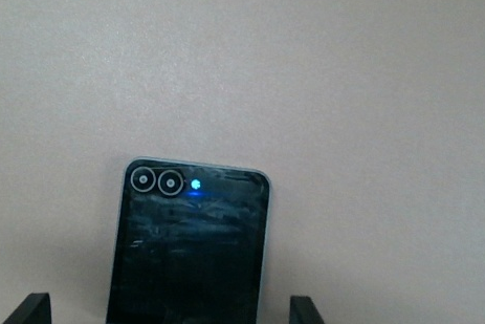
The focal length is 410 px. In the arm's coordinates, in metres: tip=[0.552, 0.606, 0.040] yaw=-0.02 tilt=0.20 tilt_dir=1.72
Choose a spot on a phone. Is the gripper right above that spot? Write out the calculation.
Phone: at (188, 268)
Spot straight below the gripper: (179, 289)
Error right in the picture ≈ 0.005 m
Error up in the picture ≈ 0.010 m
Picture right, in the arm's axes = (cos(yaw), sin(yaw)) = (cos(-0.02), sin(-0.02)) = (1.000, -0.020)
Picture up, in the arm's axes = (-sin(yaw), cos(yaw)) = (0.020, 1.000)
Move = error right × picture right + error up × picture up = 0.005 × (1.000, -0.020) + 0.010 × (0.020, 1.000) = (0.005, 0.010) m
New position = tip + move = (0.552, 0.606) + (0.005, 0.010) = (0.557, 0.616) m
Distance to move = √(0.005² + 0.010²) = 0.011 m
Lined up (within 0.02 m)? 0.011 < 0.02, so yes
